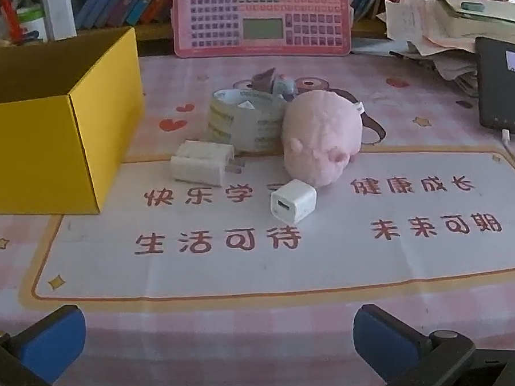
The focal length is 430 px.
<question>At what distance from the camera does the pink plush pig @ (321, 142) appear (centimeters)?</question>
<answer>35.8 cm</answer>
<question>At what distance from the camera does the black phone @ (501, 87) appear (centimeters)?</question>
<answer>47.5 cm</answer>
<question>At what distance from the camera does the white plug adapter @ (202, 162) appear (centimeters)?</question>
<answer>39.8 cm</answer>
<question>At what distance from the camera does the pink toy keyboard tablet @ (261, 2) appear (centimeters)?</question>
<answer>69.3 cm</answer>
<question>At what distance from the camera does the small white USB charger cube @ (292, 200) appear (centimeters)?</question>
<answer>34.6 cm</answer>
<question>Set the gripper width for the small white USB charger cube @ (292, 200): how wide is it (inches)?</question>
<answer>1.6 in</answer>
